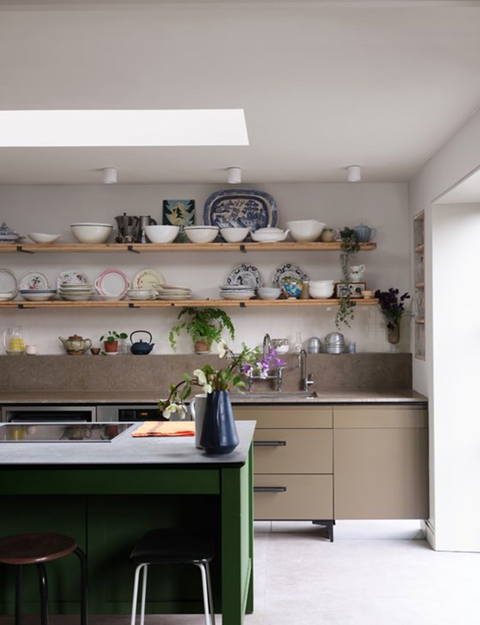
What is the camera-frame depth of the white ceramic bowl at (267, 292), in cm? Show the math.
Edges: (257, 293), (281, 294)
Physical size across the line of sight ≈ 17.4 cm
Apparent size = √((281 − 257)² + (294 − 293)²) = 24 px
Focal length ≈ 830 px
Depth = focal length × physical size / apparent size = 830 × 17.4 / 24 = 601.7 cm
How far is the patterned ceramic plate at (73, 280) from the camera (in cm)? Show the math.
Edges: (56, 283), (88, 279)
Physical size across the line of sight ≈ 24.8 cm
Apparent size = √((88 − 56)² + (283 − 279)²) = 32 px
Depth = focal length × physical size / apparent size = 830 × 24.8 / 32 = 643.2 cm
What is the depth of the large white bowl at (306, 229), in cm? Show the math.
Edges: (286, 226), (325, 226)
Physical size across the line of sight ≈ 27.9 cm
Apparent size = 325 − 286 = 39 px
Depth = focal length × physical size / apparent size = 830 × 27.9 / 39 = 593.8 cm
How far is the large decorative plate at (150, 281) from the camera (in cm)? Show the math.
Edges: (132, 281), (165, 281)
Physical size across the line of sight ≈ 24.8 cm
Apparent size = 165 − 132 = 33 px
Depth = focal length × physical size / apparent size = 830 × 24.8 / 33 = 623.8 cm
